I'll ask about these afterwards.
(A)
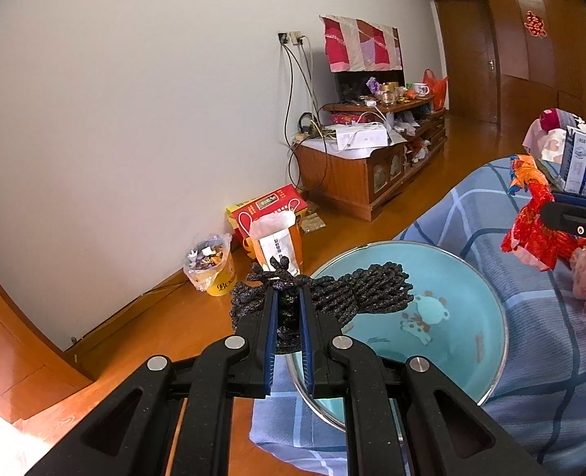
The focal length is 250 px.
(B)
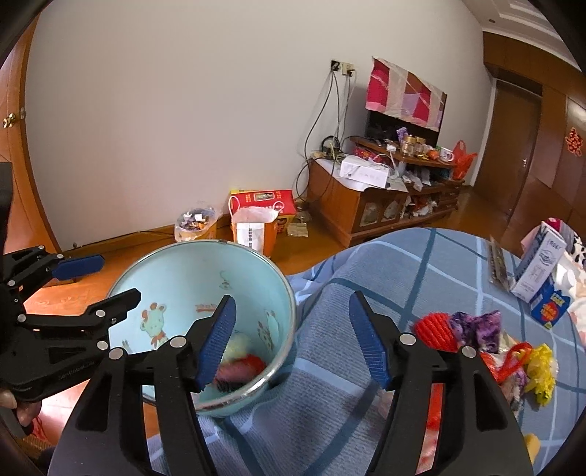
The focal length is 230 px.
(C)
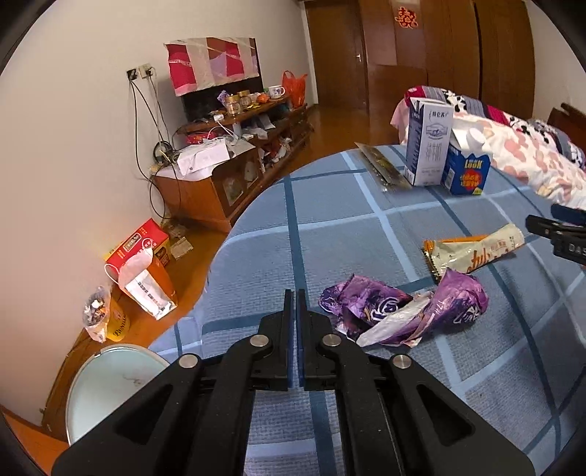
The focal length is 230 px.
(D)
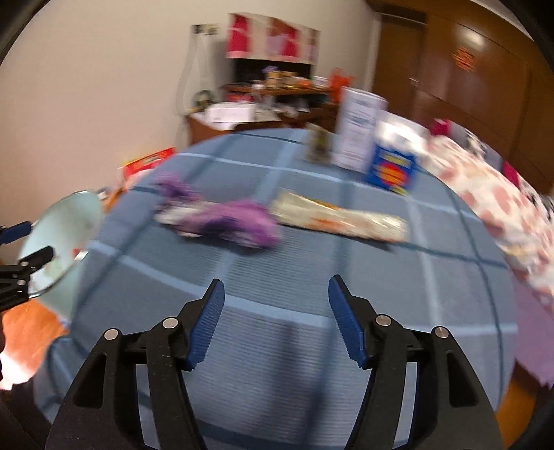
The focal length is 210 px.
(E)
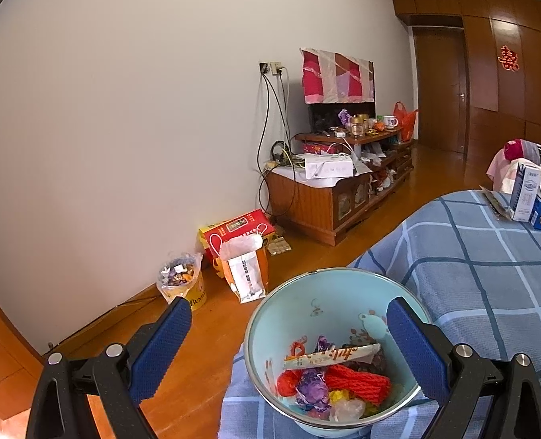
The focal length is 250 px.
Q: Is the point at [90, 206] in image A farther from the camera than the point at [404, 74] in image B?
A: No.
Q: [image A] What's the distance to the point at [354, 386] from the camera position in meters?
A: 0.058 m.
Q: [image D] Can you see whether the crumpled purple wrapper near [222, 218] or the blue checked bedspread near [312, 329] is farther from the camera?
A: The crumpled purple wrapper.
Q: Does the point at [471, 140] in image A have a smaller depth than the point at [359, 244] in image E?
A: No.
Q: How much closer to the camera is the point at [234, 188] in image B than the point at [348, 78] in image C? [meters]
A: 1.597 m.
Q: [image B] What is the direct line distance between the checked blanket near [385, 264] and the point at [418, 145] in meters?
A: 1.371 m.
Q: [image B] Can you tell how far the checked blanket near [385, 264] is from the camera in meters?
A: 0.273 m.
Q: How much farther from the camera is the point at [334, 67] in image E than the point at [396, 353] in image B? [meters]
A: 1.347 m.
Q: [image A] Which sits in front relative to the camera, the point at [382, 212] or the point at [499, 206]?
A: The point at [499, 206].
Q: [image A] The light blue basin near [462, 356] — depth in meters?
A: 0.228 m.
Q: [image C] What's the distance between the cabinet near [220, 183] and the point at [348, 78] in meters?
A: 3.277 m.
